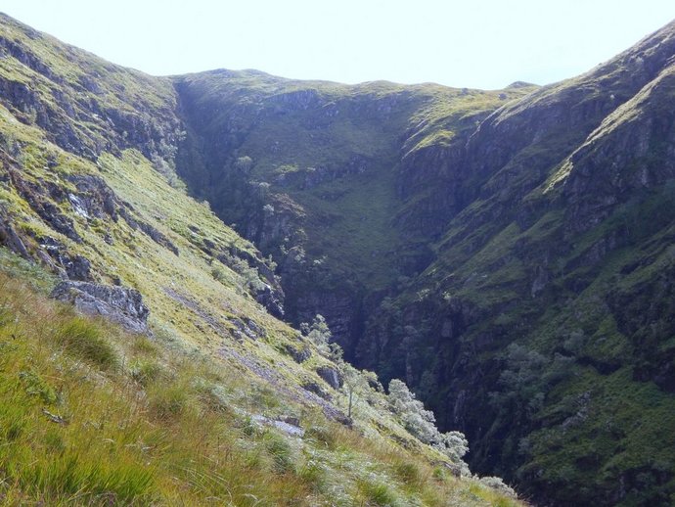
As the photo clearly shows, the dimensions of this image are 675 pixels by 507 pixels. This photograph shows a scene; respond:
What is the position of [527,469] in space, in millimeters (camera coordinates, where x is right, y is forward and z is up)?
(30480, 77875, -34555)

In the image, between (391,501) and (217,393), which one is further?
(217,393)

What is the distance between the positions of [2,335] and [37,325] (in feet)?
5.60

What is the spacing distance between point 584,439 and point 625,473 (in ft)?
29.8

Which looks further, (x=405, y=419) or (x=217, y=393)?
(x=405, y=419)

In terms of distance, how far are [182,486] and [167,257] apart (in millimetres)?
66456

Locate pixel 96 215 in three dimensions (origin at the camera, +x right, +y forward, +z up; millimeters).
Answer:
(-27189, 54812, 4247)

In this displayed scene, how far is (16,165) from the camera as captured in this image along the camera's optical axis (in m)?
44.9

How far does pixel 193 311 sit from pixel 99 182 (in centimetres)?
2302

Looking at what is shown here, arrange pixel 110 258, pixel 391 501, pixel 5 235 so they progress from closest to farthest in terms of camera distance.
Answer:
pixel 391 501, pixel 5 235, pixel 110 258

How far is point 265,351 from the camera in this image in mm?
57219

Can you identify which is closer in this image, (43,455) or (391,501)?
(43,455)

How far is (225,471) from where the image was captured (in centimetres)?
529

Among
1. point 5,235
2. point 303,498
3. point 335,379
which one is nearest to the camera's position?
point 303,498

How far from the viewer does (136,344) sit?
11219mm

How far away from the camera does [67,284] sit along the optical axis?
1520cm

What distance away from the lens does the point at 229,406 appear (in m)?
8.64

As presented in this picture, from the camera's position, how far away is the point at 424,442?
237 feet

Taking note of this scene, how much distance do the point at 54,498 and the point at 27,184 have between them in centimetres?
4692

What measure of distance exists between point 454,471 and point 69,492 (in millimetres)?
13610

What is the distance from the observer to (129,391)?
657 cm

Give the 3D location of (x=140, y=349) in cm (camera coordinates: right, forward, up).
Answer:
(-440, 1085, -215)

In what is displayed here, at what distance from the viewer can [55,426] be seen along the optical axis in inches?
176
